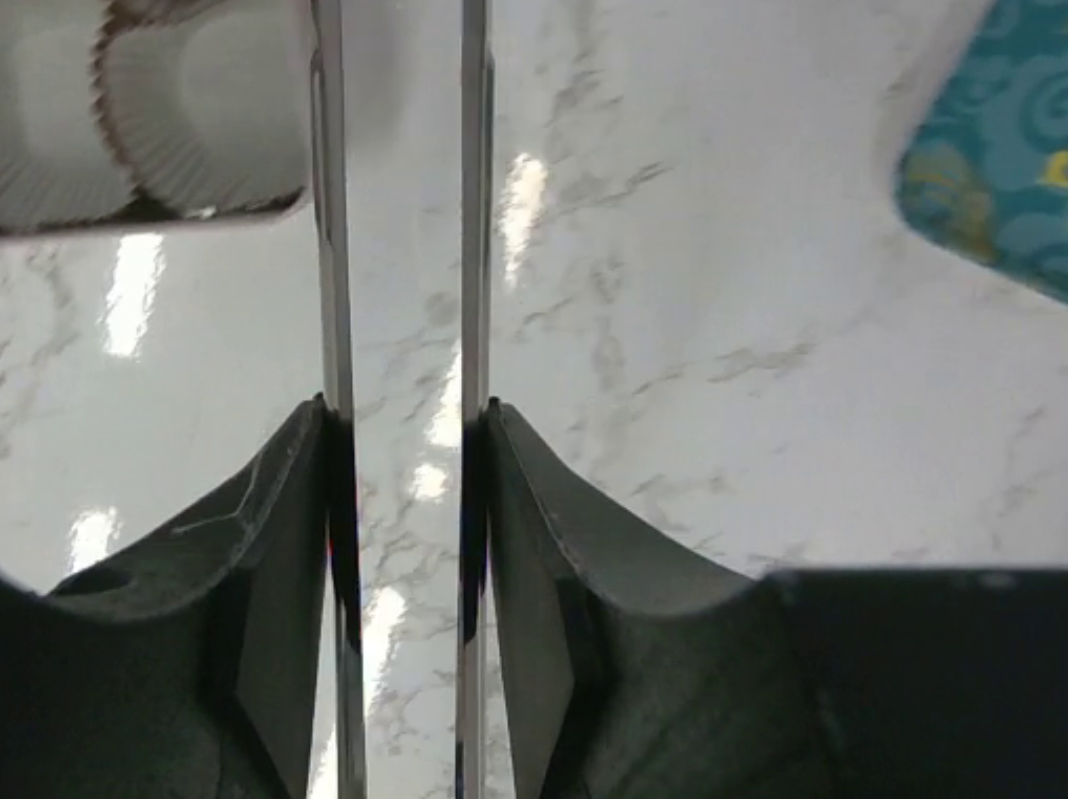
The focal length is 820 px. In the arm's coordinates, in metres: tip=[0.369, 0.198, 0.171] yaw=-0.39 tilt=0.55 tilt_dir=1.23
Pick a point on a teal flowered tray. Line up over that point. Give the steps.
Teal flowered tray: pixel (997, 166)
Where the gripper would land: (424, 231)
Error right in the picture ≈ 0.198 m
Error up in the picture ≈ 0.024 m
Picture right, in the arm's axes = (cos(yaw), sin(yaw)) = (cos(-0.39), sin(-0.39)) = (0.925, -0.380)
Picture up, in the arm's axes = (-sin(yaw), cos(yaw)) = (0.380, 0.925)
Move = error right × picture right + error up × picture up = 0.198 × (0.925, -0.380) + 0.024 × (0.380, 0.925) = (0.192, -0.053) m
Target = tip + move = (0.369, 0.198) + (0.192, -0.053) = (0.561, 0.145) m
Distance to move = √(0.192² + (-0.053)²) = 0.199 m
Lined up already (within 0.02 m)? 0.199 ≥ 0.02, so no
